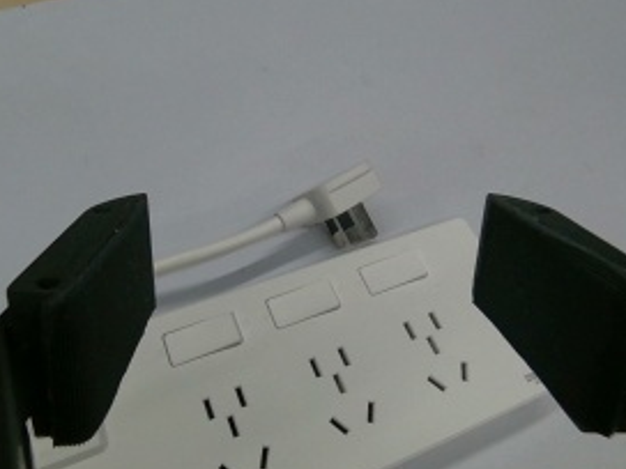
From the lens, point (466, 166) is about 29 cm away.
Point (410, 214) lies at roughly 27 cm from the camera.
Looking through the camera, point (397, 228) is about 26 cm away.
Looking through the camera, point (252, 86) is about 30 cm away.
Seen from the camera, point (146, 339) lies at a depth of 19 cm.
